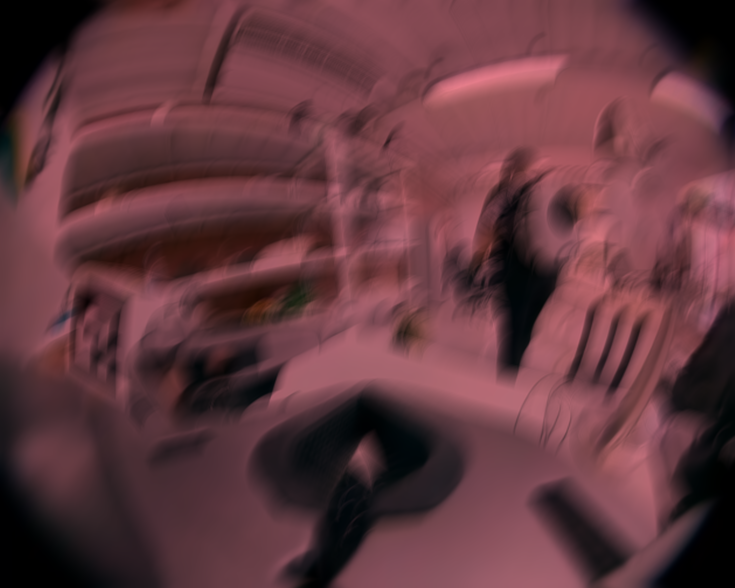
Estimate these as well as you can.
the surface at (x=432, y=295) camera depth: 8.9 feet
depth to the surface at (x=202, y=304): 3.4 feet
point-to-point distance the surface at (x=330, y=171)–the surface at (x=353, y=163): 0.9 feet
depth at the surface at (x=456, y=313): 8.5 feet
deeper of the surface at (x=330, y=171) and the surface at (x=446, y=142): the surface at (x=446, y=142)
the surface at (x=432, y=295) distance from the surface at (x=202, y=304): 9.3 feet
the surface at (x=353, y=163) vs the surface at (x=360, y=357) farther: the surface at (x=353, y=163)
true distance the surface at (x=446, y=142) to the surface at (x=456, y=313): 9.7 feet
